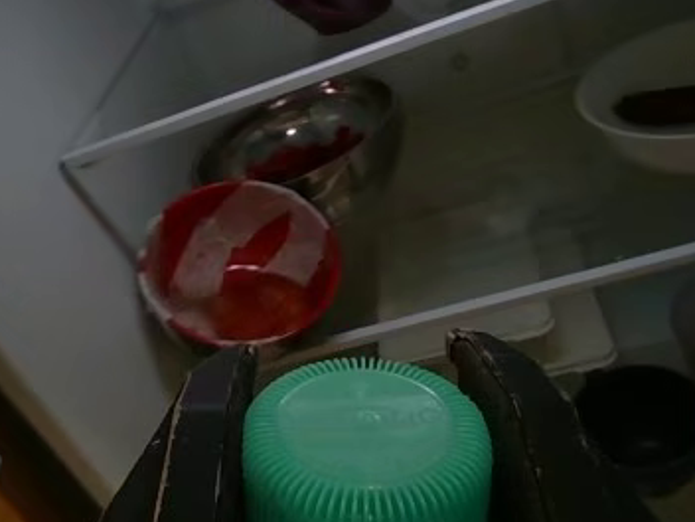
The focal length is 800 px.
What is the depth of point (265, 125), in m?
0.63
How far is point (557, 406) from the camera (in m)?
0.09
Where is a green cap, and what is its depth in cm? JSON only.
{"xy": [368, 451], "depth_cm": 8.0}
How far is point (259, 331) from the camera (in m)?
0.46
